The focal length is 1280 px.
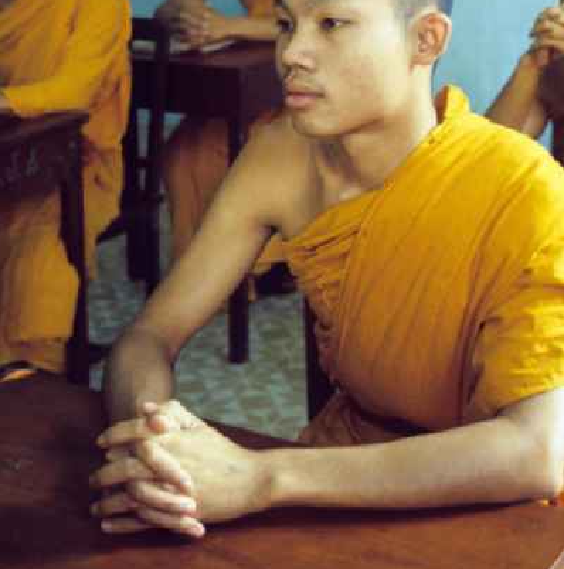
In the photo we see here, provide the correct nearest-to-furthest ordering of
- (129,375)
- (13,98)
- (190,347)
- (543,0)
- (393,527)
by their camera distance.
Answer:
1. (393,527)
2. (129,375)
3. (13,98)
4. (190,347)
5. (543,0)

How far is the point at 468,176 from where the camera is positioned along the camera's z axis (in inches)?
60.7

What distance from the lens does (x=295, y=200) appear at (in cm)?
172

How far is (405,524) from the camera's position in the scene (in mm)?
1242

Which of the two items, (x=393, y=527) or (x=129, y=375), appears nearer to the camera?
(x=393, y=527)

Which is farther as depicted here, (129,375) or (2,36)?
(2,36)

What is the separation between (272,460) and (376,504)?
110 millimetres

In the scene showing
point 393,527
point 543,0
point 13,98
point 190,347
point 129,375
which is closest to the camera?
point 393,527

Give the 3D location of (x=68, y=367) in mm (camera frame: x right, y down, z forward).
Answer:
(-570, 221, 3516)

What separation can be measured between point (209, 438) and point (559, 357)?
1.26 ft

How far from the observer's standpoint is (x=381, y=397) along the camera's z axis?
165 cm

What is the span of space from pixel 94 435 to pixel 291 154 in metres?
0.49

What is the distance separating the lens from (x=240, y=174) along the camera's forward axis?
5.71 ft

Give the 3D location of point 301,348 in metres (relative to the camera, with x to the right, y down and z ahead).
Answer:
(0.06, 0.19, 3.90)

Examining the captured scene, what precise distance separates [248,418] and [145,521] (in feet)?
7.19

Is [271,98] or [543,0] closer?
[271,98]

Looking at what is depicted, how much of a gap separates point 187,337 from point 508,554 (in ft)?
2.24

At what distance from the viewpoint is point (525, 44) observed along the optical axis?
540 cm

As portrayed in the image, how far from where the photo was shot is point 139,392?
1.55 metres

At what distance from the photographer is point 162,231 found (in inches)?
207

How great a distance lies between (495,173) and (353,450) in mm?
425

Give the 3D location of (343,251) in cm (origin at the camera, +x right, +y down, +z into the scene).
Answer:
(8, -4, 160)

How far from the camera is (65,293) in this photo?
3.41 meters
